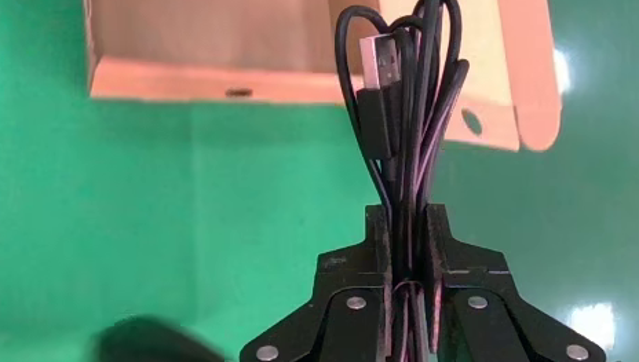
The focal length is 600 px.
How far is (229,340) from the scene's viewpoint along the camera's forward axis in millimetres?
386

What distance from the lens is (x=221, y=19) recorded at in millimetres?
414

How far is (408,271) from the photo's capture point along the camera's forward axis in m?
0.14

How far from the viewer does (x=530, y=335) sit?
0.10 meters

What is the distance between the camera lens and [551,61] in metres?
0.53

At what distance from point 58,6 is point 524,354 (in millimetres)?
370

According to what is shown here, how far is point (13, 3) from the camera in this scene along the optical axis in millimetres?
373

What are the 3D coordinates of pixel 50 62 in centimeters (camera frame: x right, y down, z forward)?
(-15.8, -6.9, 37.5)

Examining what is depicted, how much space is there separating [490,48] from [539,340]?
43.9 cm

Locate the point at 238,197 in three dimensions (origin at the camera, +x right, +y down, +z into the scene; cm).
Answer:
(-5.2, 1.2, 40.7)

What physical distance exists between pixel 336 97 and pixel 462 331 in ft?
1.12

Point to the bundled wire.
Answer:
(404, 92)

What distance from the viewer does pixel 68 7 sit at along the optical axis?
385mm

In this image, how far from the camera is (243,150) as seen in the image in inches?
16.29

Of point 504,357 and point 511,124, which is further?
point 511,124

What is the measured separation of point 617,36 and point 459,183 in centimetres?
27.1

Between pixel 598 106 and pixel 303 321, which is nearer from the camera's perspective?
pixel 303 321

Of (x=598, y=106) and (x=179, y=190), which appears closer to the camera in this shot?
(x=179, y=190)
